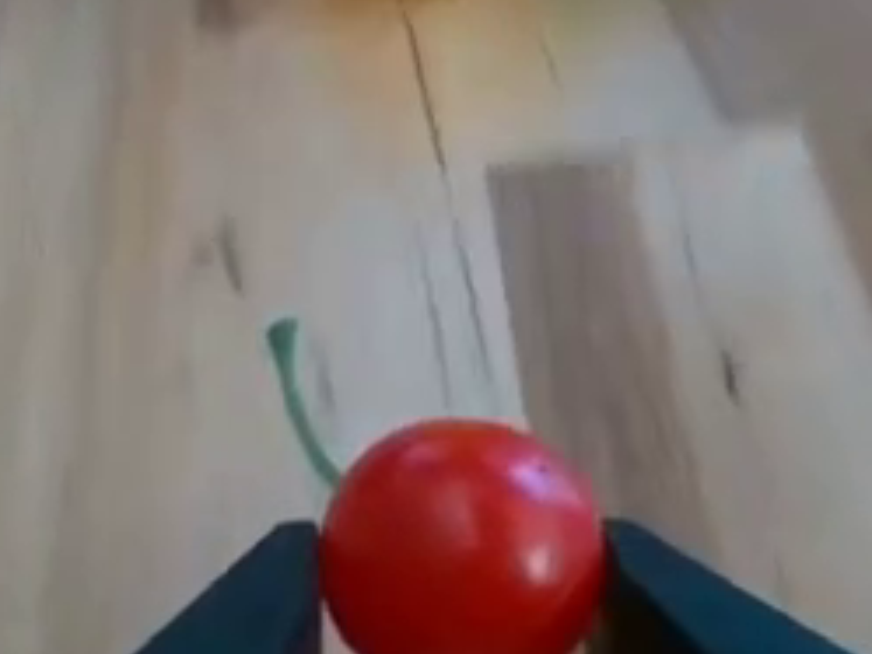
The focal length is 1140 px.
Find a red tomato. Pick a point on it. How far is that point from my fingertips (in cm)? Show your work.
Where the fingertips would meet: at (465, 567), depth: about 10.9 cm
Red tomato: at (460, 547), depth: about 9.1 cm
Ahead = object depth - fingertip depth = 9.1 - 10.9 = -1.8 cm
Right of the fingertips: about -0.2 cm
Down from the fingertips: about -0.5 cm
Total distance = sqrt(ahead^2 + right^2 + down^2) = sqrt((-1.8)^2 + (-0.2)^2 + (-0.5)^2) = 1.9 cm
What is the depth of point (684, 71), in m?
0.168
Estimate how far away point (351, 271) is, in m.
0.155
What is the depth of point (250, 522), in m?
0.135
